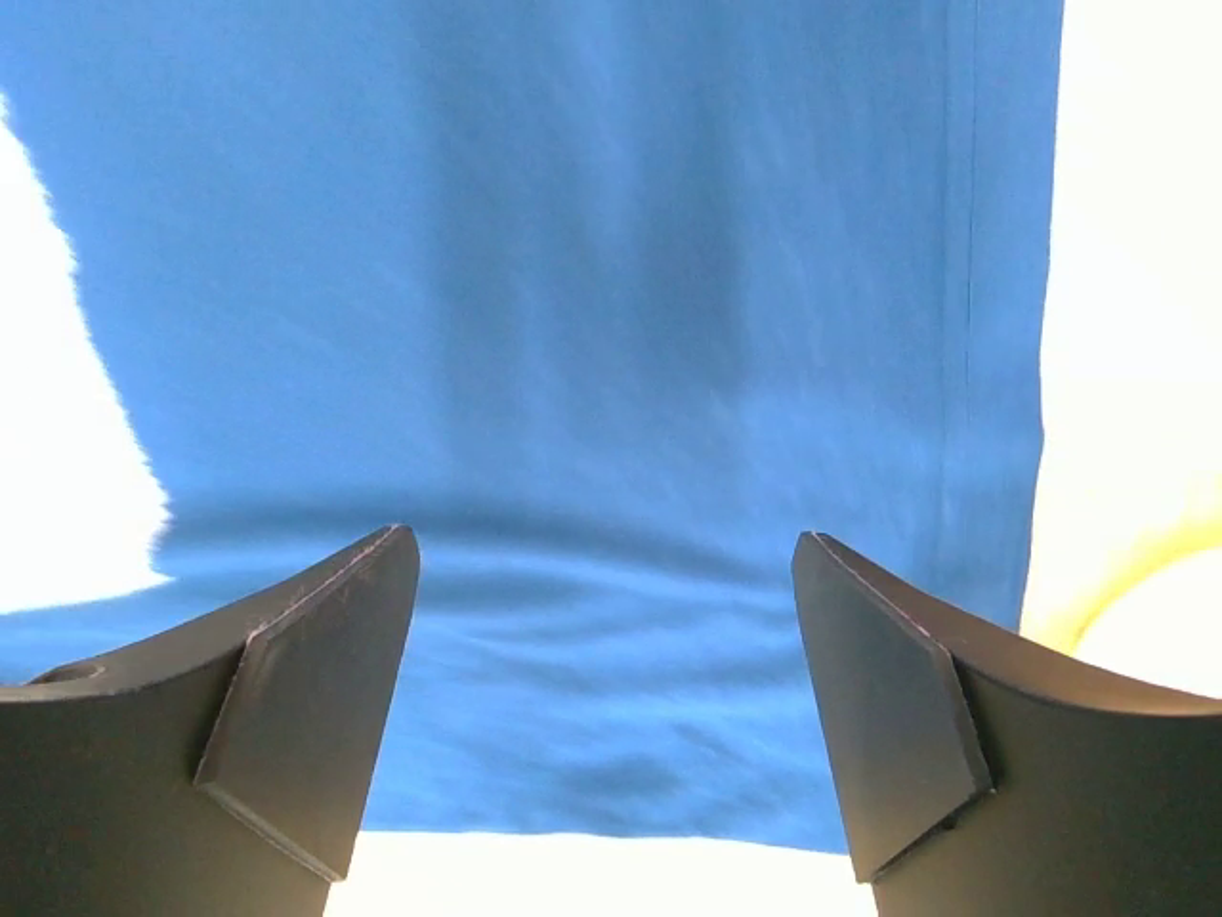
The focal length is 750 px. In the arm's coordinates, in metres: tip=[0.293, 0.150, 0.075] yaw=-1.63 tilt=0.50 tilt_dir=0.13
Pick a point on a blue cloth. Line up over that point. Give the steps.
Blue cloth: pixel (613, 295)
Going straight down, the gripper lands at: (631, 422)
Offset right in the picture ≈ -0.006 m
Offset up in the picture ≈ 0.038 m
Picture right, in the arm's axes = (cos(yaw), sin(yaw)) = (cos(-1.63), sin(-1.63)) = (-0.059, -0.998)
Picture up, in the arm's axes = (-sin(yaw), cos(yaw)) = (0.998, -0.059)
Move = offset right · picture right + offset up · picture up = -0.006 · (-0.059, -0.998) + 0.038 · (0.998, -0.059) = (0.038, 0.004) m
Goal = tip + move = (0.293, 0.150) + (0.038, 0.004) = (0.331, 0.154) m
Length of the move = √(0.038² + 0.004²) = 0.038 m
Lined up already (within 0.02 m)? 0.038 ≥ 0.02, so no
